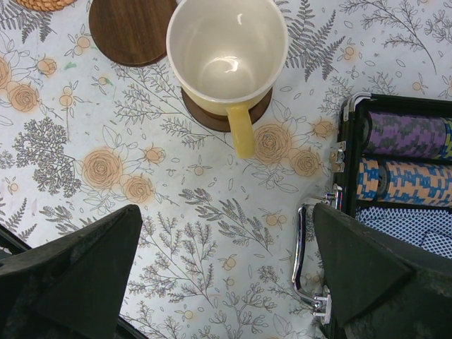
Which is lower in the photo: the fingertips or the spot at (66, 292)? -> the spot at (66, 292)
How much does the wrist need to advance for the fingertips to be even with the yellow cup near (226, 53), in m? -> 0.197 metres
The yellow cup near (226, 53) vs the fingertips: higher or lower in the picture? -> higher
